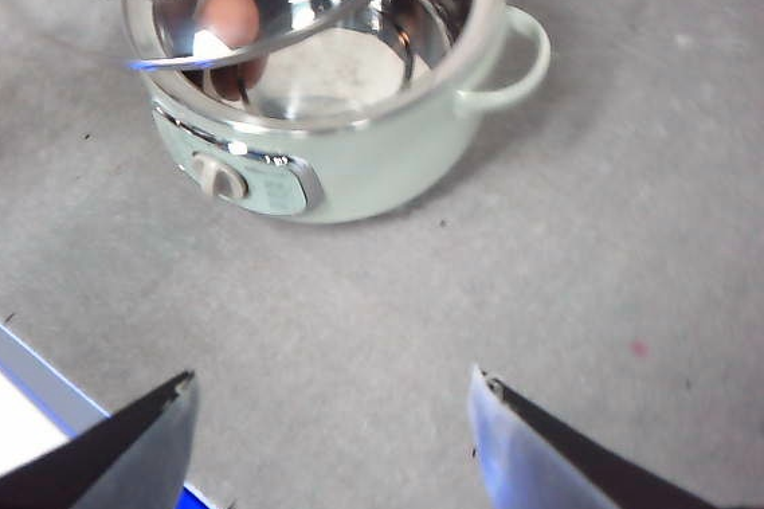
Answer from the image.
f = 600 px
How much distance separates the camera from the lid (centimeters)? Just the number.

41.9

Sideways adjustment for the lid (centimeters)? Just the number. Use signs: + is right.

-10.0

